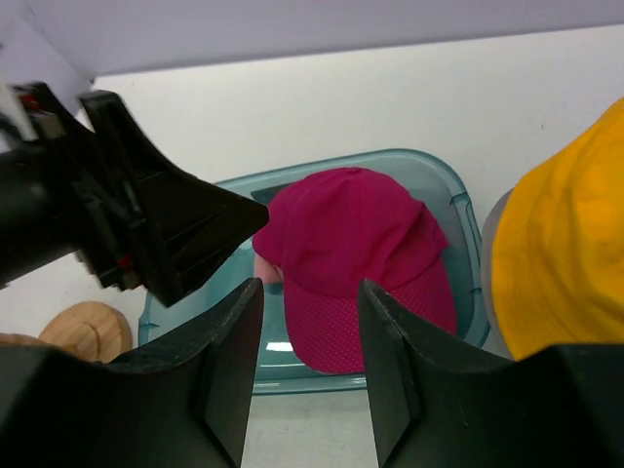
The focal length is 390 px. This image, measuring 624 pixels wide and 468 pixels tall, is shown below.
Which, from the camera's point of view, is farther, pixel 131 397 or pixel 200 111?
pixel 200 111

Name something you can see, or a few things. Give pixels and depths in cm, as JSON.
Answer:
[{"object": "tray", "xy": [433, 175], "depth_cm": 40.5}, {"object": "magenta hat", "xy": [351, 244], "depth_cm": 36.0}]

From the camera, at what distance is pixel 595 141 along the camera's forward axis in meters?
0.219

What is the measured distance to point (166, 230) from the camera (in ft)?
0.608

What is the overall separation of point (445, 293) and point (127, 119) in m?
0.323

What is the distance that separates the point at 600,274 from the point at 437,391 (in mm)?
192

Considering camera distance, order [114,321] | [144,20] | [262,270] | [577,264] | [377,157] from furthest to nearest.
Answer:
1. [144,20]
2. [114,321]
3. [262,270]
4. [377,157]
5. [577,264]

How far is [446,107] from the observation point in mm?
535

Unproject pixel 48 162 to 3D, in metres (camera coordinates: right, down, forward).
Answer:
(-0.111, -0.030, 0.161)

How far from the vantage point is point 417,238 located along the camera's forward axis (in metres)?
0.387

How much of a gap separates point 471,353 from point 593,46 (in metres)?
0.625

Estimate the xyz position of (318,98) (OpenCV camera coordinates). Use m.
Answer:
(0.013, -0.214, 0.612)

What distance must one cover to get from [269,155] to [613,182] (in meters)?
0.460

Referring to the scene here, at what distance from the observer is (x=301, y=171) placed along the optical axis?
0.452 meters

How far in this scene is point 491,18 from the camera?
552mm

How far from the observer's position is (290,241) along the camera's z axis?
39.4 cm

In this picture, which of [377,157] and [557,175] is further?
[377,157]

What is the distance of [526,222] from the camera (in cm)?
27.8
